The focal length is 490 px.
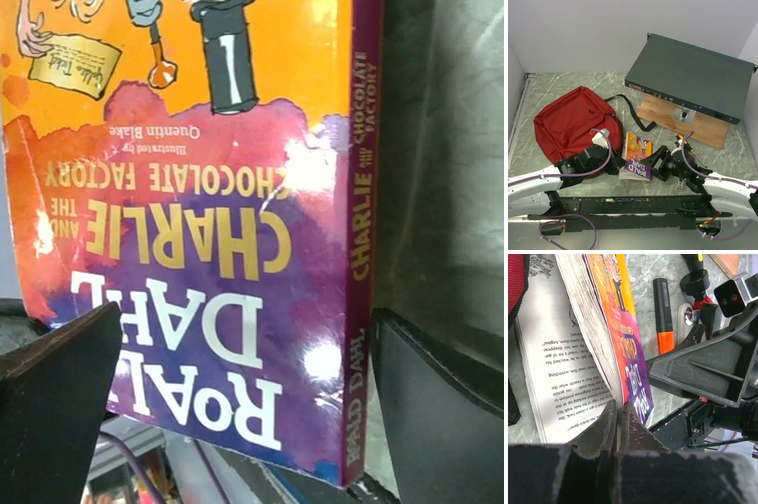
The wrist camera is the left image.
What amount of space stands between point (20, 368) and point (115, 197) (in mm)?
78

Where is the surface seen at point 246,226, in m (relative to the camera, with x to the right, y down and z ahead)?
(-0.002, -0.007, 0.135)

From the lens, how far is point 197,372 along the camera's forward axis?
0.505ft

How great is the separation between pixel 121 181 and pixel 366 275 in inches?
3.24

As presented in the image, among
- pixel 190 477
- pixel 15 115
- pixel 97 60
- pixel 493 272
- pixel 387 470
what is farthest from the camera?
pixel 190 477

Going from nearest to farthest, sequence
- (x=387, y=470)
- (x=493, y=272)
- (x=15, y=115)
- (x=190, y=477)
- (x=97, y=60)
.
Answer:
(x=493, y=272), (x=97, y=60), (x=15, y=115), (x=387, y=470), (x=190, y=477)

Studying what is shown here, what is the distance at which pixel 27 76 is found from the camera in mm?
173

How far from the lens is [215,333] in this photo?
0.484 ft

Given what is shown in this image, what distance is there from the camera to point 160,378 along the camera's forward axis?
0.163 m

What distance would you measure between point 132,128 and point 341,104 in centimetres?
6.8

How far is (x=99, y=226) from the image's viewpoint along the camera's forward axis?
0.165m

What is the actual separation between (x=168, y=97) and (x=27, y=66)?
6.6 cm

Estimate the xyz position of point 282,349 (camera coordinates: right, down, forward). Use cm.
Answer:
(0.8, 2.7, 13.6)

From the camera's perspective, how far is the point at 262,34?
12.3 centimetres

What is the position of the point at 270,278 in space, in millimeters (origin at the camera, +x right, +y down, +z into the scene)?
(5, 7, 134)

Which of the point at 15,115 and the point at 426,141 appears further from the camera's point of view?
the point at 15,115

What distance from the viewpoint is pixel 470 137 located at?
0.385ft

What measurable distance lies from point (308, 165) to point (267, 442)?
0.271 ft

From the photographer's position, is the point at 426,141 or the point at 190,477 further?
the point at 190,477

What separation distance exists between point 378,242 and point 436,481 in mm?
86

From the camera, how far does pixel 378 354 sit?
0.436 ft

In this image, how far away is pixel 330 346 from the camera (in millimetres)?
128
